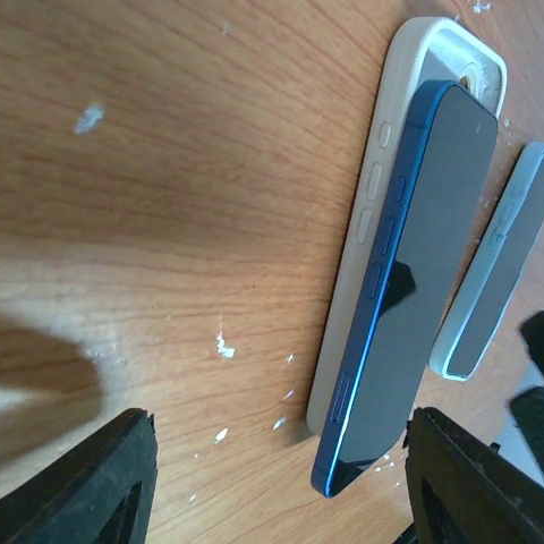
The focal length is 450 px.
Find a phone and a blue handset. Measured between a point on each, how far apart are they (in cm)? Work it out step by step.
Phone: at (449, 135), depth ≈ 13.6 cm
Blue handset: at (388, 283), depth ≈ 13.7 cm
Difference in the image plane ≈ 4.9 cm
Depth difference = 13.7 - 13.6 = 0.1 cm
Straight-line distance = √(difference in the image plane² + depth difference²) = √(4.9² + 0.1²) = 4.9 cm
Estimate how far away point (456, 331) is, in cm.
25.6
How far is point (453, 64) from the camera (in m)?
0.145
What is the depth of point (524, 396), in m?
0.160
